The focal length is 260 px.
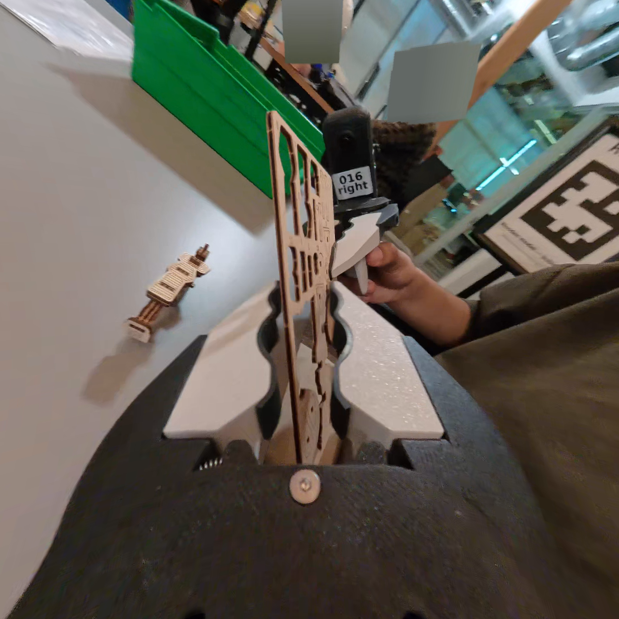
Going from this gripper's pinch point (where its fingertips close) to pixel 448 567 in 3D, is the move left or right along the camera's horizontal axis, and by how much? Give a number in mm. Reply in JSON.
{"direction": "right", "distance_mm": 22}

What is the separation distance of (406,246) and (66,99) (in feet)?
14.74

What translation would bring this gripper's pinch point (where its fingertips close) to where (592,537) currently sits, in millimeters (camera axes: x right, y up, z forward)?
(175, -155, 7)

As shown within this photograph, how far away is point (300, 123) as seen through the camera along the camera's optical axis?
0.53 meters

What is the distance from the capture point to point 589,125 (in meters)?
2.69

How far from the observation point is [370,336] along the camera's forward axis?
0.309 feet

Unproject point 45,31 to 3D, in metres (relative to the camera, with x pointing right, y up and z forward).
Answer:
(-0.325, 0.343, 0.320)

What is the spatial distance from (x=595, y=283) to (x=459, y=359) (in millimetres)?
167

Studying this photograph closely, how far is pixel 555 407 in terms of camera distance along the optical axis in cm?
21.4

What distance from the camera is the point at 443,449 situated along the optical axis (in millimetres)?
60

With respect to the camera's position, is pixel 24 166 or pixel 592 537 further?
pixel 24 166

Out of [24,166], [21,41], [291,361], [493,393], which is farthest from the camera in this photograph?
[21,41]

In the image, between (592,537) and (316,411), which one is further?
(592,537)

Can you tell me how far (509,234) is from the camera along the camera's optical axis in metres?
0.61

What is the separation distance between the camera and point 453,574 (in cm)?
4.0

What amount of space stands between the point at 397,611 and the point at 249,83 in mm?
694

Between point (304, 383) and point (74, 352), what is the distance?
0.17 m

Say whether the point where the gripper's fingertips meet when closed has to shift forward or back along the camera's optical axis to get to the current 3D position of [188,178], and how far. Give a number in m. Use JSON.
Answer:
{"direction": "forward", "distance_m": 0.175}

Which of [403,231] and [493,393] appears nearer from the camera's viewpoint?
[493,393]

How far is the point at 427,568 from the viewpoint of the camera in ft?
0.13

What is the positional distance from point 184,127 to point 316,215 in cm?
39.3

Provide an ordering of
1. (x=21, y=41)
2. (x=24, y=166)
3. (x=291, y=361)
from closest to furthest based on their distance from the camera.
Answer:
(x=291, y=361) < (x=24, y=166) < (x=21, y=41)

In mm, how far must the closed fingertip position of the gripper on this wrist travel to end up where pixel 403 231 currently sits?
4386

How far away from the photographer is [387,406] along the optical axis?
70 mm

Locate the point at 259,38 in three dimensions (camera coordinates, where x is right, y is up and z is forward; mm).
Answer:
(-197, 1064, 1018)

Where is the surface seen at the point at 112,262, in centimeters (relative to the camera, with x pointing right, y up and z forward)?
(-15.1, 3.6, 19.9)

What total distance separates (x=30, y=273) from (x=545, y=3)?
3195 millimetres
